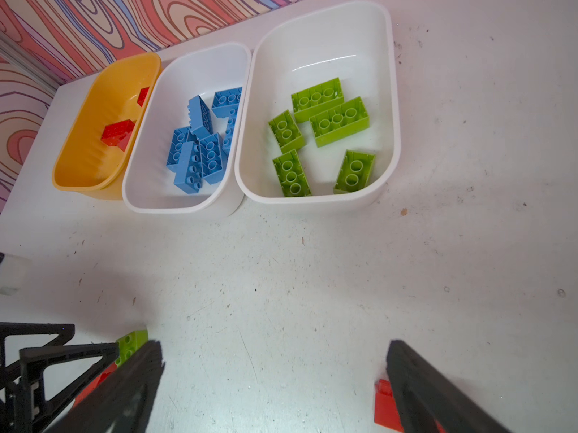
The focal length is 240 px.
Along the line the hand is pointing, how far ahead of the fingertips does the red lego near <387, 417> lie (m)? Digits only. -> 0.036
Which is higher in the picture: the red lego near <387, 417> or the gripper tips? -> the gripper tips
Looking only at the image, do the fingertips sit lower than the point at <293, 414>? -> no
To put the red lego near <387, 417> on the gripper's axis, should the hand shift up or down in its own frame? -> down
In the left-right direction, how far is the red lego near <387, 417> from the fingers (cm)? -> right by 8.8
